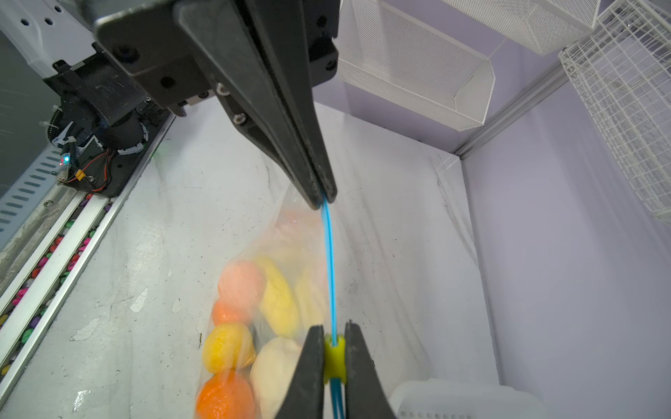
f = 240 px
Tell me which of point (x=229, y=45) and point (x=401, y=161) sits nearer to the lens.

Point (x=229, y=45)

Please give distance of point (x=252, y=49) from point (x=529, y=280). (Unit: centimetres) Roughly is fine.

61 centimeters

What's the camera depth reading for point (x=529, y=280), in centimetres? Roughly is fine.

47 centimeters

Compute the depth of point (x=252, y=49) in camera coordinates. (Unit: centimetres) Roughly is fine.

8 centimeters

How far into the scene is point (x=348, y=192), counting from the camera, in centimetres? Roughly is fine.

52 centimeters

